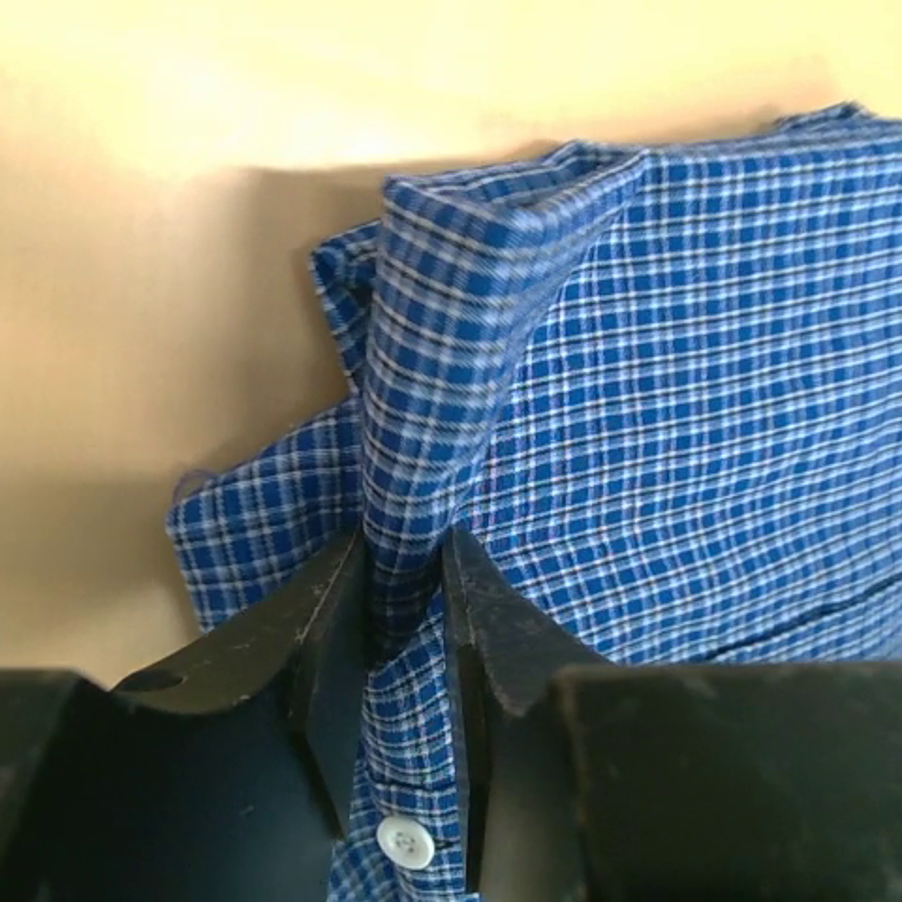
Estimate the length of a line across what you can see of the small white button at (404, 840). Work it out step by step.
Physical size ≈ 1.4 cm
Endpoints: (384, 820), (428, 864)
Size in the image = √((428 - 384)² + (864 - 820)²) = 62 px
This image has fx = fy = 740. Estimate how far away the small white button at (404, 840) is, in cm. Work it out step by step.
Depth = focal length · physical size / size in the image = 740 · 1.4 / 62 = 16.7 cm
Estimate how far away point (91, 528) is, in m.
0.133
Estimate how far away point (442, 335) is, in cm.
12.0
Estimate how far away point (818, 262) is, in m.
0.177
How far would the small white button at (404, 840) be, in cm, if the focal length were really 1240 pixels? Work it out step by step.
Depth = focal length · physical size / size in the image = 1240 · 1.4 / 62 = 28.0 cm
